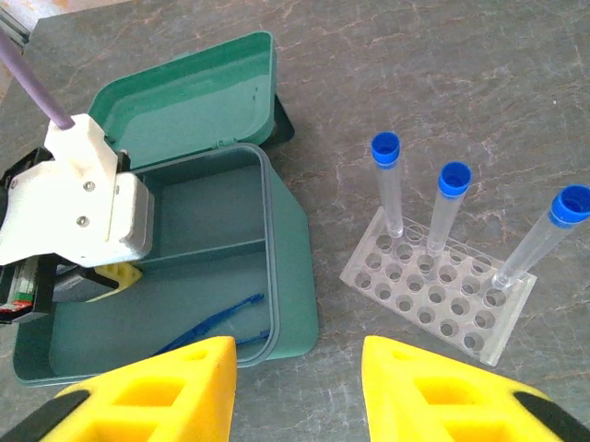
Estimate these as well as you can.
Operator: When listing objects in order starting from the image's left edge, does the test tube at 568,211 come after or before the gripper?
Robot: After
Operator: If the frame stays fixed, which way must the picture move to put the test tube at 568,211 in the centre, left or right?
Robot: Left
